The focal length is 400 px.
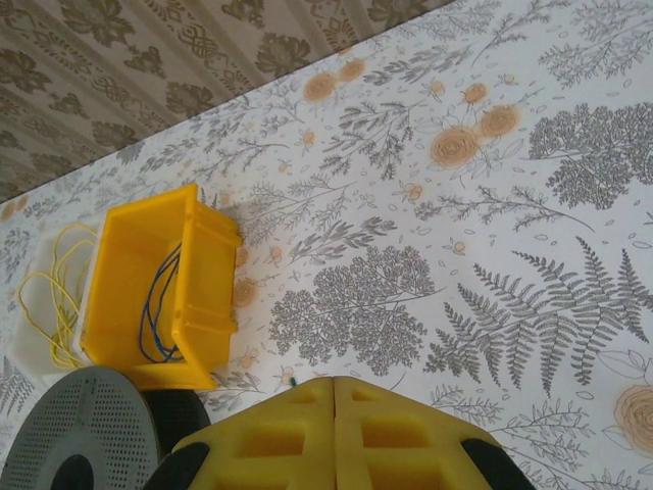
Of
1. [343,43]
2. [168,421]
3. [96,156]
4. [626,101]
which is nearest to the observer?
[626,101]

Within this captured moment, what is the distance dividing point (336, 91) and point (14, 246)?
0.578 meters

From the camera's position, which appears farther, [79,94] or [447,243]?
[79,94]

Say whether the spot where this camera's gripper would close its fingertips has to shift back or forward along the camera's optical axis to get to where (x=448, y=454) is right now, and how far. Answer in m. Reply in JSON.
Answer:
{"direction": "back", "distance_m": 0.034}

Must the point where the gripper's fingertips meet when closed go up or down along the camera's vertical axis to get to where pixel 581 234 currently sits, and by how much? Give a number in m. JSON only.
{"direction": "up", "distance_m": 0.043}

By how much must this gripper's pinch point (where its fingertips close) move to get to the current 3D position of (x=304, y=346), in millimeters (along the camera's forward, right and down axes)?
(255, -23, 53)

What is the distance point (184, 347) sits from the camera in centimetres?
32.1

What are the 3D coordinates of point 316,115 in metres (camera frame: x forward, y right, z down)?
(0.436, -0.014, -0.141)

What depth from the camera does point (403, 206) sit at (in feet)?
1.153

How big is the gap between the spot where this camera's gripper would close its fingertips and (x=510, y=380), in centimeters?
22.4

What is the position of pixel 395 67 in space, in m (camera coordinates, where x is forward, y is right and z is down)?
(0.410, 0.068, -0.182)

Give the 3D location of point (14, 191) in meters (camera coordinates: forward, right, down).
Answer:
(0.685, -0.548, -0.093)

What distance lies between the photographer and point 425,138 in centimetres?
36.5

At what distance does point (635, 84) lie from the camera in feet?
0.983

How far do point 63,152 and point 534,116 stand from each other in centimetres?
63.2

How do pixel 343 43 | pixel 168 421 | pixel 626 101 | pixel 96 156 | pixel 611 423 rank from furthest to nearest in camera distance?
pixel 96 156
pixel 343 43
pixel 168 421
pixel 626 101
pixel 611 423

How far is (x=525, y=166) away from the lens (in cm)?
31.5

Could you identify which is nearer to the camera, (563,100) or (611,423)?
(611,423)

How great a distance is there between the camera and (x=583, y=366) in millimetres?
255

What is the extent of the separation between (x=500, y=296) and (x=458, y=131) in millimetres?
152

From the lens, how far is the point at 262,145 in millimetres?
458

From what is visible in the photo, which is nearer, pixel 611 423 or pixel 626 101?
pixel 611 423

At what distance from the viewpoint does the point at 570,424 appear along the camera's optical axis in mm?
248

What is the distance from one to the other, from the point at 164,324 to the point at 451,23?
1.398ft

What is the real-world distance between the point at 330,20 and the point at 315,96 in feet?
0.255

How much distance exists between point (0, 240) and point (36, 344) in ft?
1.149

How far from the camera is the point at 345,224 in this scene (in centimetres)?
37.2
